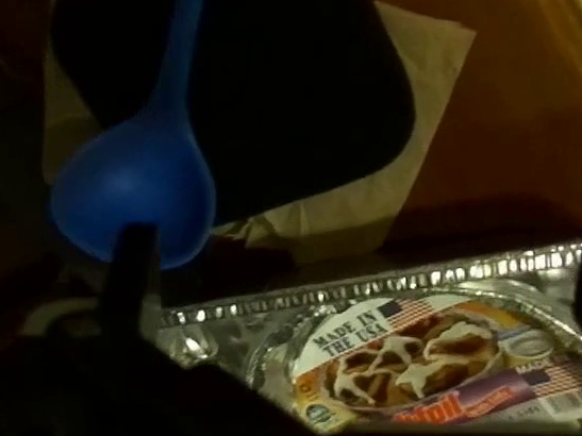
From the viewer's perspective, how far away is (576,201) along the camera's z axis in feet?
1.361

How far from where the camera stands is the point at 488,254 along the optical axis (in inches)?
15.21

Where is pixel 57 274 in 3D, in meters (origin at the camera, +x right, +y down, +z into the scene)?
(-0.567, 0.139, 1.863)

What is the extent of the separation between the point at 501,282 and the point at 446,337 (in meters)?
0.061

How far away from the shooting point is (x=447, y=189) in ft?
1.389

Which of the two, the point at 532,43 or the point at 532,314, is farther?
the point at 532,314

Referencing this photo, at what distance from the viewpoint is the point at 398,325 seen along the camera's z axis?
476 millimetres

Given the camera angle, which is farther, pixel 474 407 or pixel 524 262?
pixel 474 407

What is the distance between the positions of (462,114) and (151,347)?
30.9cm

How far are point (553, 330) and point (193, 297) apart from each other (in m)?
0.199

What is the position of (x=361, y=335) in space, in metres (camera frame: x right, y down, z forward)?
(0.042, 0.071, 0.487)

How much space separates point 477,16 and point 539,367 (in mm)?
210

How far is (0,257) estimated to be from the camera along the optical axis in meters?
1.951

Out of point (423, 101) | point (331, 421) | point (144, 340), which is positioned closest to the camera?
point (144, 340)

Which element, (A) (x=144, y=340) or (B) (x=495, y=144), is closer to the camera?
(A) (x=144, y=340)

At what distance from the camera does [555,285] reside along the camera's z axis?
41.9 cm

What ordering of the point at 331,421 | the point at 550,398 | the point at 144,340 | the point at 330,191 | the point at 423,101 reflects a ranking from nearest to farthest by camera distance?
the point at 144,340
the point at 423,101
the point at 330,191
the point at 550,398
the point at 331,421

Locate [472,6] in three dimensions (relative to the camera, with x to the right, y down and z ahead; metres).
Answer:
(0.082, -0.097, 0.361)

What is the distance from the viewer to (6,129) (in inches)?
48.42

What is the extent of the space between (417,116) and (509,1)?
7.1 cm

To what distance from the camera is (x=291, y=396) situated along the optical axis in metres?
0.530

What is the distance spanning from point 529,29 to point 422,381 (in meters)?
0.232

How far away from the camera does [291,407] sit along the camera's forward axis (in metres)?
0.537
